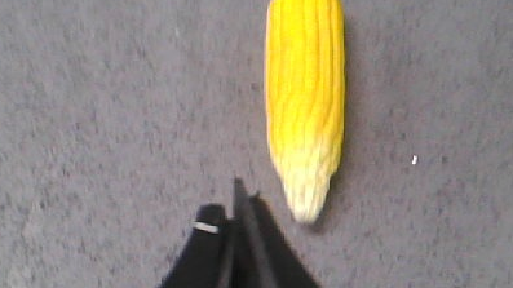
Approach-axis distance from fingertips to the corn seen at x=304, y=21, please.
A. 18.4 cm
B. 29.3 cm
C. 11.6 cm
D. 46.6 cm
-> B. 29.3 cm
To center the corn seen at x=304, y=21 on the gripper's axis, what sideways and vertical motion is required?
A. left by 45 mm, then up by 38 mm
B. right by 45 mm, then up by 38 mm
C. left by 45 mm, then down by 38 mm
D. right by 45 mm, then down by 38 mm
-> D. right by 45 mm, then down by 38 mm
